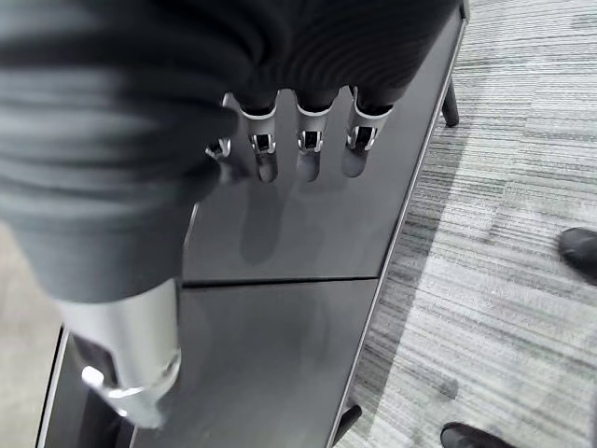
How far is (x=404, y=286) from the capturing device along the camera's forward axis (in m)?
0.624

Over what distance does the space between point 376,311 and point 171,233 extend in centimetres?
65.1

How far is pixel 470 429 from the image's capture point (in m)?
0.508

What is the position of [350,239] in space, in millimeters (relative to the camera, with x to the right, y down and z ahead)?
(73, 1, 320)

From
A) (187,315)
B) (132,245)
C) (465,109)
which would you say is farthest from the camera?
(465,109)

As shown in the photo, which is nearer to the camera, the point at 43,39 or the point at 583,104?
the point at 43,39

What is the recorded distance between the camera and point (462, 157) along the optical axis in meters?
0.590

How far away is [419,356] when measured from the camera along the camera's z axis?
1.938 ft

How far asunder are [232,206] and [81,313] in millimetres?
131

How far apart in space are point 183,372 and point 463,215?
58.2 centimetres

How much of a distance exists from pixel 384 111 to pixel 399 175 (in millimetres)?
269

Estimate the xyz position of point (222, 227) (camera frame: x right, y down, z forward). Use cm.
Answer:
(-3.8, -0.7, 18.4)

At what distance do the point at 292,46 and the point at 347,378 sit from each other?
45.1 cm

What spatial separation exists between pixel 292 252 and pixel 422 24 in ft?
0.615

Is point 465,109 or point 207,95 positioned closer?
point 207,95

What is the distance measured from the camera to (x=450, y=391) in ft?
1.809

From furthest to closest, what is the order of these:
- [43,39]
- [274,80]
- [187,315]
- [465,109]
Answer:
[465,109] > [187,315] > [274,80] > [43,39]

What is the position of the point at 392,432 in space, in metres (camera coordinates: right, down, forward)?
(0.224, 0.397, 0.604)

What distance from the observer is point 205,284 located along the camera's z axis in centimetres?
18.8

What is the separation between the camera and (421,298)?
0.602 meters

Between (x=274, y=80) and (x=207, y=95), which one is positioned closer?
(x=207, y=95)

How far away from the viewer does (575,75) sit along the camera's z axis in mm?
496

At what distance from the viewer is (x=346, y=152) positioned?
15.5 cm
